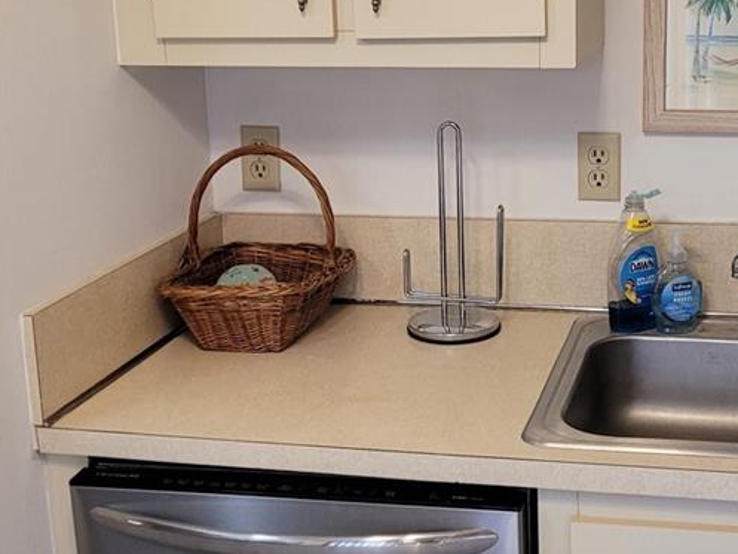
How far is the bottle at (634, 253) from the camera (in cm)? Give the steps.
Endpoints: (638, 192), (632, 332)
True span ~ 21.8 cm
Span in pixels = sqrt((638 - 632)**2 + (332 - 192)**2) = 140 px
Focal length ~ 1340 px
Distance from the camera = focal length * true span / span in pixels = 1340 * 21.8 / 140 = 208.7 cm
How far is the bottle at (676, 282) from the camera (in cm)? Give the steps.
Endpoints: (676, 233), (676, 331)
True span ~ 15.2 cm
Span in pixels = 331 - 233 = 98 px
Distance from the camera = focal length * true span / span in pixels = 1340 * 15.2 / 98 = 207.8 cm
